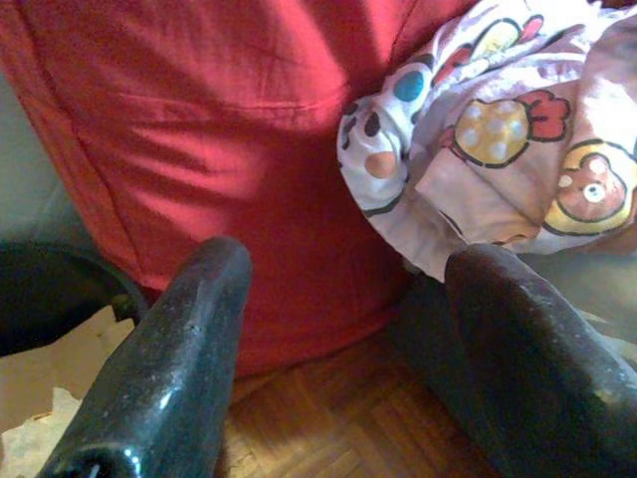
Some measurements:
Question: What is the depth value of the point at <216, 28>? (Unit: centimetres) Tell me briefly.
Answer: From the viewpoint of this photo, the point at <216, 28> is 23.5 cm away.

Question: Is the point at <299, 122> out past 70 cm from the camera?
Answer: no

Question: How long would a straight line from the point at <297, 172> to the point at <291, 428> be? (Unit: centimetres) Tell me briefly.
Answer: Taking depth into account, the point at <297, 172> and the point at <291, 428> are 40.4 cm apart.

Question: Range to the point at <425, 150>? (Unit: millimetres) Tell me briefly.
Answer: Looking through the camera, the point at <425, 150> is about 376 mm away.

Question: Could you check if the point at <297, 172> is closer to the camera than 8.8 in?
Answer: no

